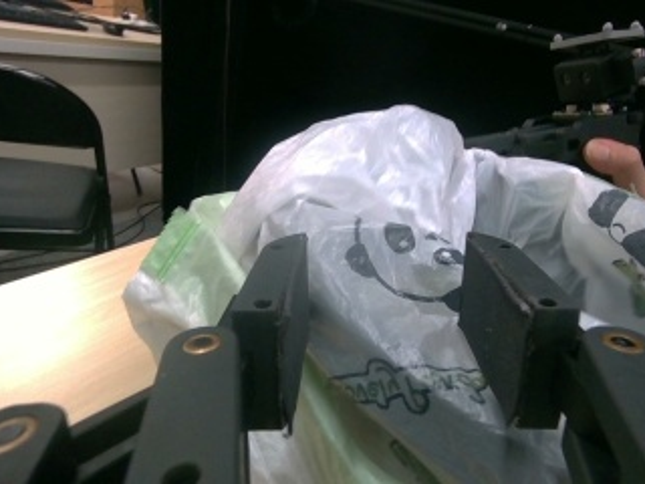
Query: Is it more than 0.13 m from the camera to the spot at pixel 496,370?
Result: No.
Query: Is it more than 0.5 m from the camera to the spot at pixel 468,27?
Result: Yes.
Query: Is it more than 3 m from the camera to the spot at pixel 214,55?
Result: No.
